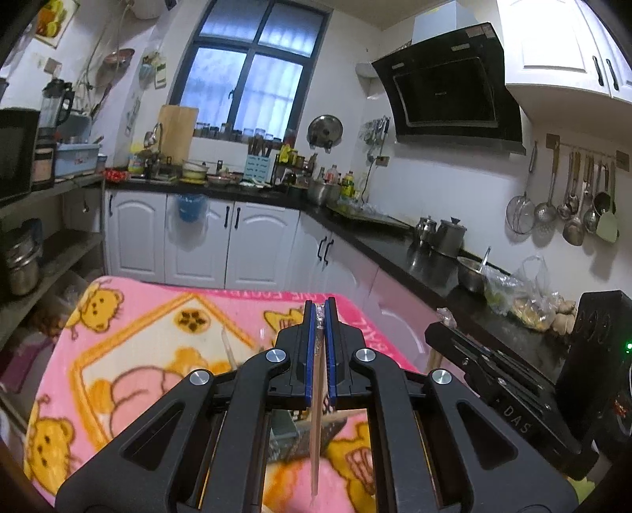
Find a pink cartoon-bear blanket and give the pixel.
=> (130,355)
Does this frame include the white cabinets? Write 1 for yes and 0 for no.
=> 1
